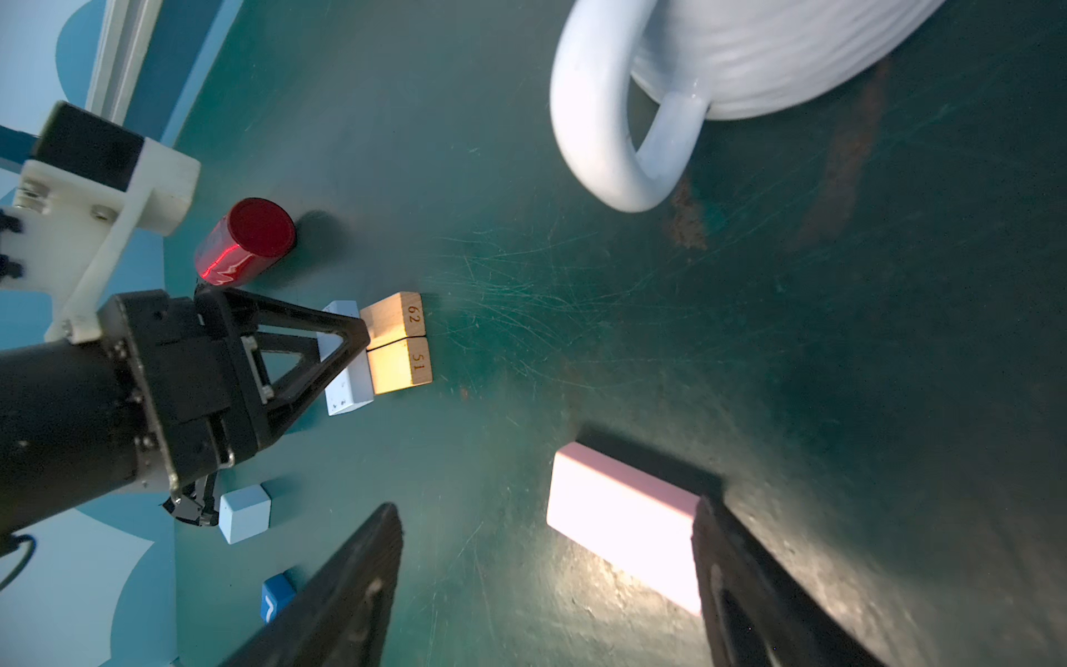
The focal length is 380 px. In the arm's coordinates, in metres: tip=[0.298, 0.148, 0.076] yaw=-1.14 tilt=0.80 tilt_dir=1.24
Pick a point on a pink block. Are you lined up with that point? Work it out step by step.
Pink block: at (624, 536)
Spot straight below the gripper: (632, 450)
Error right in the image ≈ 0.002 m
Error up in the image ≈ -0.024 m
Image right, in the arm's axes = (cos(yaw), sin(yaw)) = (cos(-1.14), sin(-1.14)) = (0.418, -0.909)
Image up, in the arm's axes = (-sin(yaw), cos(yaw)) = (0.909, 0.418)
Move = error right · image right + error up · image up = 0.002 · (0.418, -0.909) + (-0.024) · (0.909, 0.418) = (-0.021, -0.012) m
Goal = tip + move = (0.298, 0.148) + (-0.021, -0.012) = (0.277, 0.136) m
Length of the move = √((-0.021)² + (-0.012)²) = 0.024 m
Lined up (within 0.02 m)? 0.024 ≥ 0.02, so no
